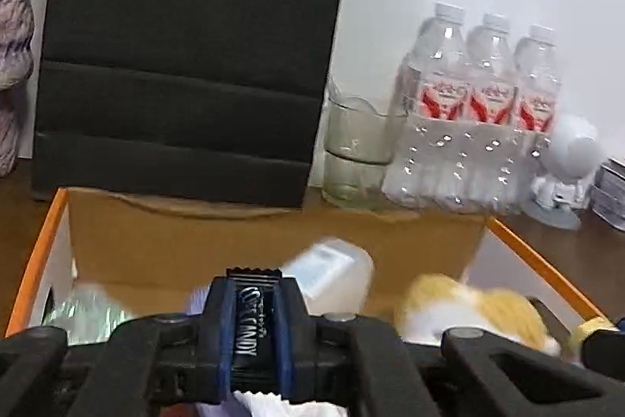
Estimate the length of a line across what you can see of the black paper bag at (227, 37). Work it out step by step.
Real size ≈ 24.9 cm
Edge pixels: (45, 12), (330, 52)
Size in the image = √((330 - 45)² + (52 - 12)²) = 288 px
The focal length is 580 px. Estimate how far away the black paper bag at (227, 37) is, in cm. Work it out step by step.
Depth = focal length · real size / size in the image = 580 · 24.9 / 288 = 50.1 cm
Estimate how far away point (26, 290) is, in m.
0.257
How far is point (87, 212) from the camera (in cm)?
38.0
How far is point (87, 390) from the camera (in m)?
0.074
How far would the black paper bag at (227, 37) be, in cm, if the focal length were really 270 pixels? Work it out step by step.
Depth = focal length · real size / size in the image = 270 · 24.9 / 288 = 23.3 cm
